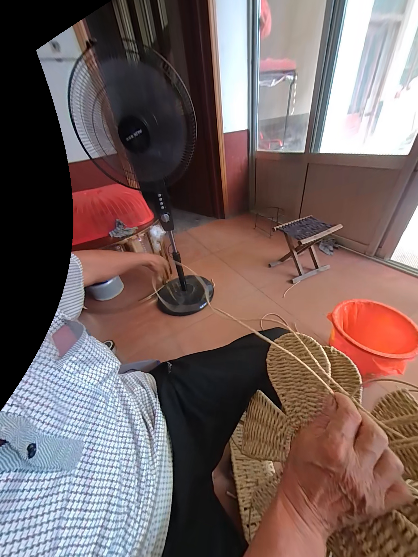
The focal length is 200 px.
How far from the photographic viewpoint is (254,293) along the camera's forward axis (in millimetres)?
1265

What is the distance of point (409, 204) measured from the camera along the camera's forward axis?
3.832ft

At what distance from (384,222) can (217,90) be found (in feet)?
4.479

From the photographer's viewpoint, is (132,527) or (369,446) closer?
(369,446)

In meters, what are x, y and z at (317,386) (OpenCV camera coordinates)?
(0.177, 0.177, 0.320)

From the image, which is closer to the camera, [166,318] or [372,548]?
[372,548]

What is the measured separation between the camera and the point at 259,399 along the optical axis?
1.283ft

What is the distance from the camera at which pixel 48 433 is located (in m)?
0.204

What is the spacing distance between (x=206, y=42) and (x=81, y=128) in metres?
0.946

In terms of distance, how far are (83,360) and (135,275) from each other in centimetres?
128.3

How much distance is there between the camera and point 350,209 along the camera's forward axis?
4.562 feet

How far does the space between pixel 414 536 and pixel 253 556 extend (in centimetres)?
16.6

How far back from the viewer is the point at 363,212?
134.6 centimetres

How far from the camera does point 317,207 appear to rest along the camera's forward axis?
5.069 ft

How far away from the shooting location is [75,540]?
20.6cm

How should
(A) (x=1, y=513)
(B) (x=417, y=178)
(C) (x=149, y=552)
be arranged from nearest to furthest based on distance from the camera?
(A) (x=1, y=513) → (C) (x=149, y=552) → (B) (x=417, y=178)

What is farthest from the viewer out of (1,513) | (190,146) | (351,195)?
(351,195)

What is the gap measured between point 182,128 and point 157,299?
924 mm

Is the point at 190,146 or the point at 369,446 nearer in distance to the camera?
the point at 369,446

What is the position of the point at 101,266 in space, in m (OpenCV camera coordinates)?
(-0.281, -0.032, 0.511)

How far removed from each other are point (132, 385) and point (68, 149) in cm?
79.1

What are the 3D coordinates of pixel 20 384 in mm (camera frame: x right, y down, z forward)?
(-185, 104, 191)

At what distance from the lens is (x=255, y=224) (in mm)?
1930
